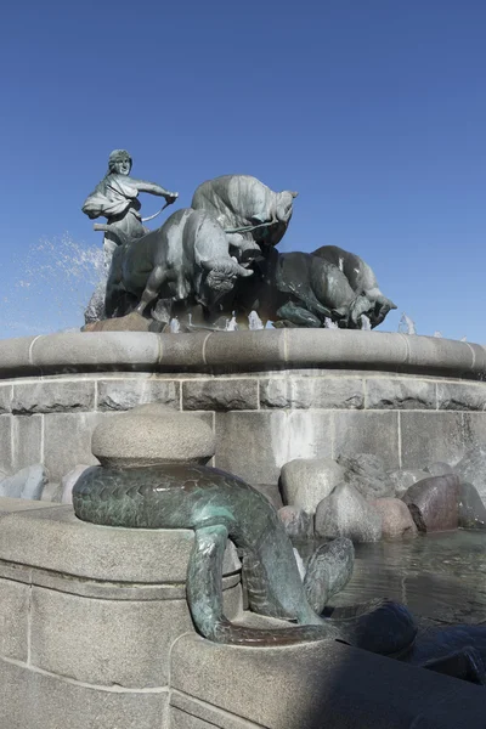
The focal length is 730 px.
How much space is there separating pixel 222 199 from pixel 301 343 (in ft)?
12.1

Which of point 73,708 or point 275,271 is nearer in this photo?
point 73,708

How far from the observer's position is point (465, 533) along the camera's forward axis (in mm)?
5672

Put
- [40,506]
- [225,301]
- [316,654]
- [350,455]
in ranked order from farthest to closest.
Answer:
[225,301] > [350,455] > [40,506] > [316,654]

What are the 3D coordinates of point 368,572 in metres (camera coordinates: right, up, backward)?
(0.77, -1.27, -4.42)

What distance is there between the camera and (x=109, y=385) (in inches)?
272

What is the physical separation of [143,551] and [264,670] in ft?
1.59

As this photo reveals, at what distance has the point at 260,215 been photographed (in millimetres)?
9406

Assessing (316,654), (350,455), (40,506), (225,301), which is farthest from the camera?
(225,301)

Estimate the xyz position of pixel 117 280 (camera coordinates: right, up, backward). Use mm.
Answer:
(-1687, 1133, -9750)

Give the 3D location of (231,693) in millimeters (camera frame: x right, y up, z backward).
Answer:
(-28, -799, -1768)

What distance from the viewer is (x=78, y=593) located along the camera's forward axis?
6.79 ft

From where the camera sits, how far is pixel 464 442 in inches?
290

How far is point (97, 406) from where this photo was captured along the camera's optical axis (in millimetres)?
6918

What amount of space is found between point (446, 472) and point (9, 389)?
4.36 meters

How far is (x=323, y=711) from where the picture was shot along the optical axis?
1.56 metres

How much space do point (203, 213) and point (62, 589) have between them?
6.91 meters

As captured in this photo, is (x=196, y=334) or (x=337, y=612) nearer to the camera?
(x=337, y=612)

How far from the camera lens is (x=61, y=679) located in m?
2.09

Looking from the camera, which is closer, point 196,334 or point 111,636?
point 111,636

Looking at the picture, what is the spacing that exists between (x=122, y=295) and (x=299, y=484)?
16.2 feet

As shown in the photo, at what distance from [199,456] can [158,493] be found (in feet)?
0.74

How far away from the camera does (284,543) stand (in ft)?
7.70
